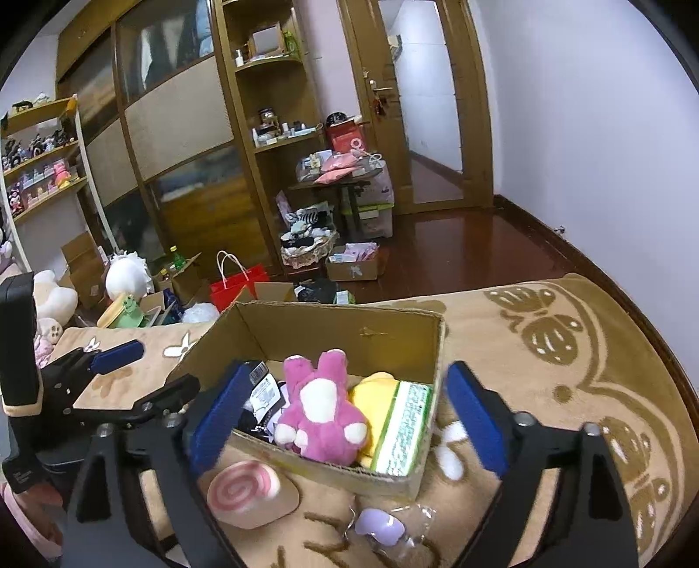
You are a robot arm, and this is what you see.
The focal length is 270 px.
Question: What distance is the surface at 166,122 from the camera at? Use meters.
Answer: That's 0.937 m.

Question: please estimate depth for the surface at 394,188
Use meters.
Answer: The surface at 394,188 sits about 1.785 m away.

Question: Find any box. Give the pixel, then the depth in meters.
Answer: 349,332, 0.274 m

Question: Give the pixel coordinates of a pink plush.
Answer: 323,406

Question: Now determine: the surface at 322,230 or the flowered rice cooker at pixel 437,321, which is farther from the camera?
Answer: I can't see the flowered rice cooker here.

